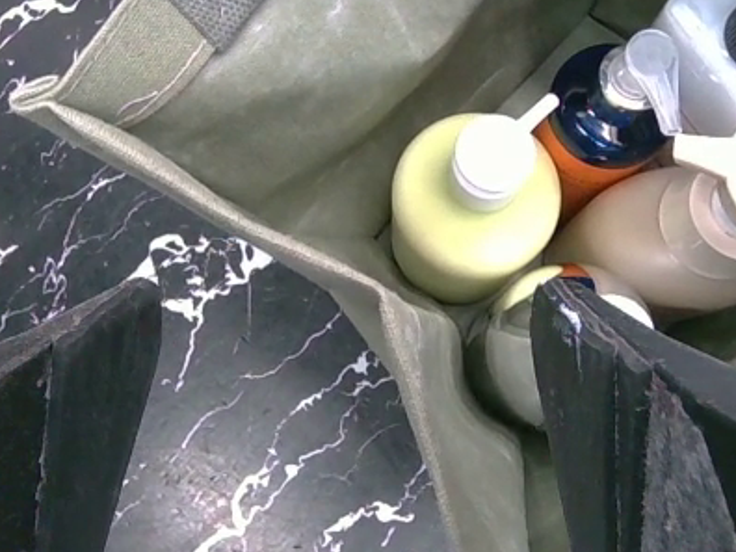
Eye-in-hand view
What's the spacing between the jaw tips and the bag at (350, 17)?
0.121 m
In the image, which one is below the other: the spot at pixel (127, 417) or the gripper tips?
the spot at pixel (127, 417)
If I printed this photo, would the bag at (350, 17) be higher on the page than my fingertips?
yes
